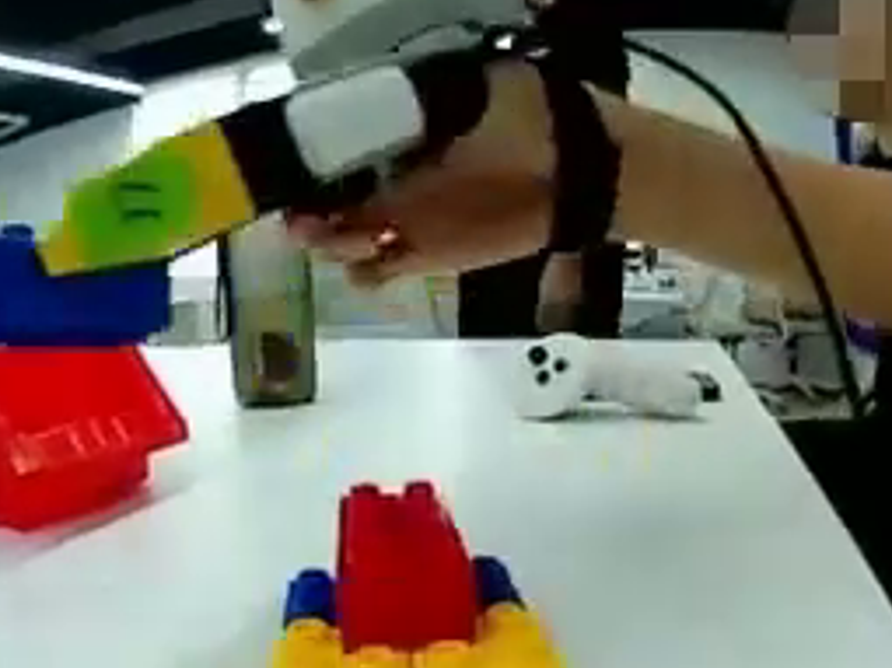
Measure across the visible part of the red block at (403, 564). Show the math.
Physical span ≈ 3.3 cm
Endpoints: (338, 568), (478, 561)
Span in the image = √((478 - 338)² + (568 - 561)²) = 140 px
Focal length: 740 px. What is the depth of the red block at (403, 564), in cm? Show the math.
Distance from the camera = focal length · physical span / span in the image = 740 · 3.3 / 140 = 17.4 cm
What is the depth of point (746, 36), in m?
4.363
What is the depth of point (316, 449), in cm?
45.2
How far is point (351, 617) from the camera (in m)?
0.163
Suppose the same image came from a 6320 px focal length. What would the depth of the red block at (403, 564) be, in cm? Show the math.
Distance from the camera = focal length · physical span / span in the image = 6320 · 3.3 / 140 = 149.0 cm
